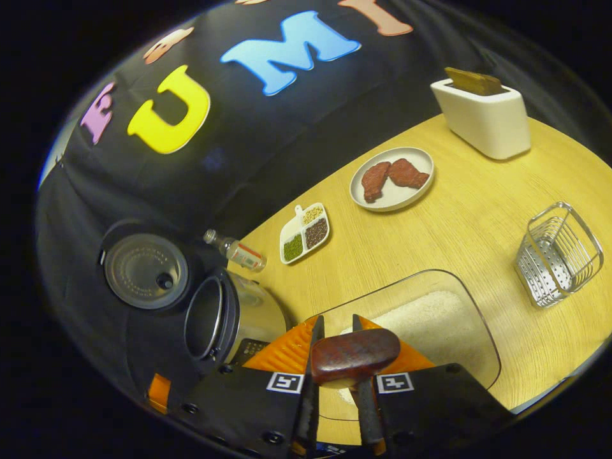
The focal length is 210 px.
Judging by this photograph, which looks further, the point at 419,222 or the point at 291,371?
the point at 419,222

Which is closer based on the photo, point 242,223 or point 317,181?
point 317,181

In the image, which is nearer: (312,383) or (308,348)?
(312,383)

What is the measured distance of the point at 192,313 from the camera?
362mm

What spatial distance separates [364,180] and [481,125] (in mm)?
293

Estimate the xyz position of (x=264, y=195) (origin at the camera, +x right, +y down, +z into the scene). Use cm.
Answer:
(-14.3, -13.0, 67.5)

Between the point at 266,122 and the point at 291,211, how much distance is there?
32.5 centimetres

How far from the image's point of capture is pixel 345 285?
344mm

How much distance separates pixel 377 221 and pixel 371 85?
482mm

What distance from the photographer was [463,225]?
0.242m

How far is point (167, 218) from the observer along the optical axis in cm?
68.2

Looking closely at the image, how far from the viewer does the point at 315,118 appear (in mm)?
515

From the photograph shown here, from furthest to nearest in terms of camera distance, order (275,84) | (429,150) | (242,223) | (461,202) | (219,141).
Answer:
1. (242,223)
2. (219,141)
3. (275,84)
4. (429,150)
5. (461,202)

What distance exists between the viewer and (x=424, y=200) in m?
0.321

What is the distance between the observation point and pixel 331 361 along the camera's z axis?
64 mm

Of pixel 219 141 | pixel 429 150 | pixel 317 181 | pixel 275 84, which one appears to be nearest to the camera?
pixel 429 150

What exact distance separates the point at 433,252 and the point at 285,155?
0.511 m

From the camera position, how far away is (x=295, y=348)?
0.094m

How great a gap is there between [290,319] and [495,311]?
367mm

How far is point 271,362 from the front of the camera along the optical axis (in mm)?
80

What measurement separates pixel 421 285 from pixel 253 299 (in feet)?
0.867

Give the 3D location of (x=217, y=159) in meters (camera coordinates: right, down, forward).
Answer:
(-0.289, -0.251, 0.572)

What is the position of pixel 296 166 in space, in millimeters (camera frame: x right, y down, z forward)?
(-35, -225, 613)
